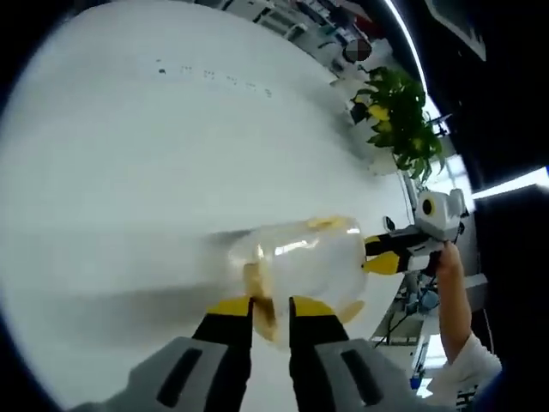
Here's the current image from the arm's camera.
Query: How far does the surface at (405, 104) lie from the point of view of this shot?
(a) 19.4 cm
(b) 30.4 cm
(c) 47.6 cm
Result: b
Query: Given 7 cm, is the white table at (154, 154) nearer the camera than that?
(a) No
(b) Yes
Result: a
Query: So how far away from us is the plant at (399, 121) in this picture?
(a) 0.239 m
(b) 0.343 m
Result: b
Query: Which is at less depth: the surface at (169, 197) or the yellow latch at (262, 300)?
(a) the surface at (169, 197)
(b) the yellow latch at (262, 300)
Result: b
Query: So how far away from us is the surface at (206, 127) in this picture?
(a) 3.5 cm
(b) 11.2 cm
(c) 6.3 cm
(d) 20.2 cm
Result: d
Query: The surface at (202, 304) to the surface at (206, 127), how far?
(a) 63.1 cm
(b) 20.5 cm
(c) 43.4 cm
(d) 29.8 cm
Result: b
